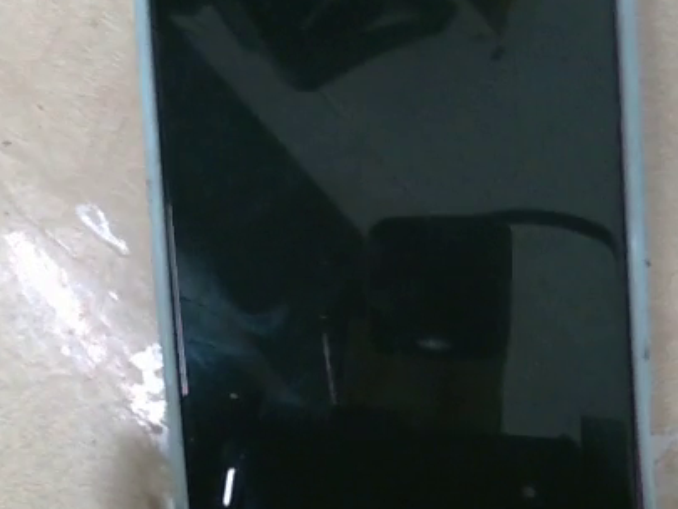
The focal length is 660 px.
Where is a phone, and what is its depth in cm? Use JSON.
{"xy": [392, 131], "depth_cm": 10.4}
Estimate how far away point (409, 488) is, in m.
0.10
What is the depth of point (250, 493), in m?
0.11
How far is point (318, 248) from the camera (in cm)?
10.6
